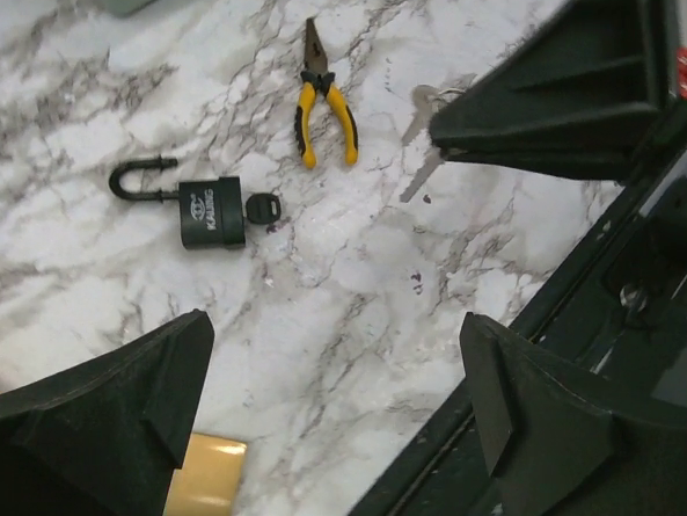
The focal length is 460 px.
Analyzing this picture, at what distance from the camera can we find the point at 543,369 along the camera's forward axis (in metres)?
0.092

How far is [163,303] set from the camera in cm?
35.2

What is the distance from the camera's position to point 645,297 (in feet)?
1.509

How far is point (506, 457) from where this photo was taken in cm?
10.4

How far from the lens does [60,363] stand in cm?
32.4

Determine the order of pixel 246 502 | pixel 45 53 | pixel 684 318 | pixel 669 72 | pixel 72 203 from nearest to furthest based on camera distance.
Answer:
pixel 669 72
pixel 246 502
pixel 72 203
pixel 45 53
pixel 684 318

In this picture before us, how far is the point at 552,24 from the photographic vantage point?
181mm

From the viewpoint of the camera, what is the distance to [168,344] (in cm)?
11.5

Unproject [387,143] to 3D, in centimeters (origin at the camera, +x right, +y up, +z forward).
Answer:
(4.3, 11.2, 44.3)

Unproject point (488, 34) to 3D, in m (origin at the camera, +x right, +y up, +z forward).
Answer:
(0.167, 0.257, 0.519)

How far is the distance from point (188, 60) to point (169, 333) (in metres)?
0.368

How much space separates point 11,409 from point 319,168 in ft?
1.191

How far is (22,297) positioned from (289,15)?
1.138 feet

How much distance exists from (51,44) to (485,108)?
1.264ft

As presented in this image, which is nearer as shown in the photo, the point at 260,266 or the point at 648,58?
the point at 648,58

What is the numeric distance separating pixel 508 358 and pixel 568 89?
4.87 inches

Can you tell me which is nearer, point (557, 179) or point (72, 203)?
point (72, 203)

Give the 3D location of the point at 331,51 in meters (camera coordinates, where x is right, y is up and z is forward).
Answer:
(-0.011, 0.206, 0.457)

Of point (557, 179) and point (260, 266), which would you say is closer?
point (260, 266)

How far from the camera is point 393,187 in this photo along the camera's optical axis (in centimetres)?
43.1

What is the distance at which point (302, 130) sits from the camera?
407 millimetres

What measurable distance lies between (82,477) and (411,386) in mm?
328

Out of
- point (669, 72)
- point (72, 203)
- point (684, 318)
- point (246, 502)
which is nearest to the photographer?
point (669, 72)
